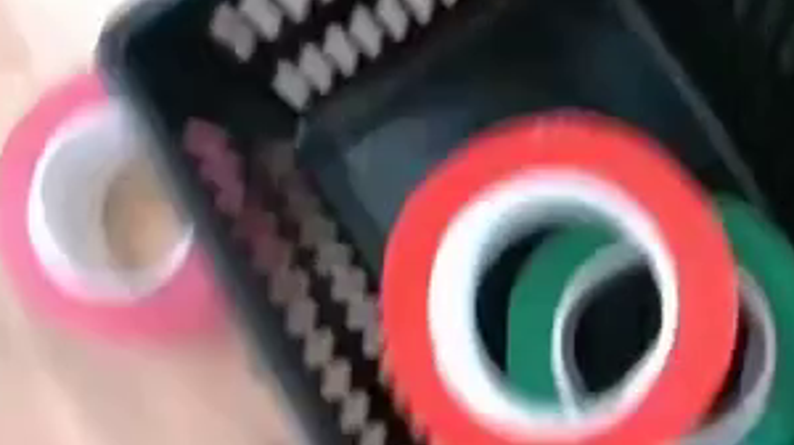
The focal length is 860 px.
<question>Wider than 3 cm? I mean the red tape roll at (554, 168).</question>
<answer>yep</answer>
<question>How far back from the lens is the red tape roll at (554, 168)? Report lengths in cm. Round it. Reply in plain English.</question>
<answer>Maybe 15 cm.</answer>
